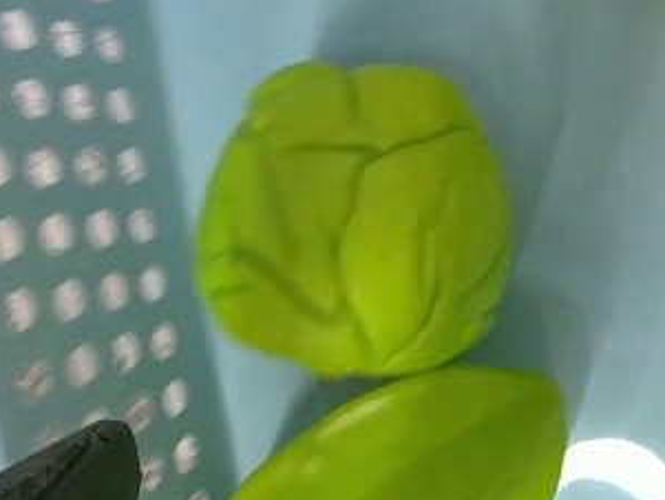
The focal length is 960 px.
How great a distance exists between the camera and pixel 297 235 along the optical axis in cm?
19.5

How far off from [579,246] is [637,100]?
1.43 inches

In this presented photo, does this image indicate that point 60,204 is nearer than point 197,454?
Yes

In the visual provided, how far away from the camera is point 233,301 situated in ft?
0.669

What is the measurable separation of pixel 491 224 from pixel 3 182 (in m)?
0.103

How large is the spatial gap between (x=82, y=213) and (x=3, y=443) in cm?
5.8

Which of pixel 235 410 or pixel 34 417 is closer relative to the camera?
pixel 34 417

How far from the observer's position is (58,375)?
0.214 meters

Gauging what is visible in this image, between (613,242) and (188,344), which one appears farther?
(188,344)

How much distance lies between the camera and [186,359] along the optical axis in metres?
0.256

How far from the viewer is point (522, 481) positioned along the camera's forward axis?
0.198 meters

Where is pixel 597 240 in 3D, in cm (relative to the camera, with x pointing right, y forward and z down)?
(6.4, 22.5, -0.2)

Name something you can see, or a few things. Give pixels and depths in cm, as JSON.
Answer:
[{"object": "light-blue basket", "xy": [16, 116], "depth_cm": 21.4}]

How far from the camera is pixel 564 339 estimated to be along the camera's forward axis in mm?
230

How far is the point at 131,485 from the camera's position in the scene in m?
0.148

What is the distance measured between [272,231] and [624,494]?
0.109 m

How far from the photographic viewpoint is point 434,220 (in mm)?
192

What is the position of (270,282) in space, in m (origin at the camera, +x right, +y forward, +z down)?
(-0.012, 0.198, 0.007)
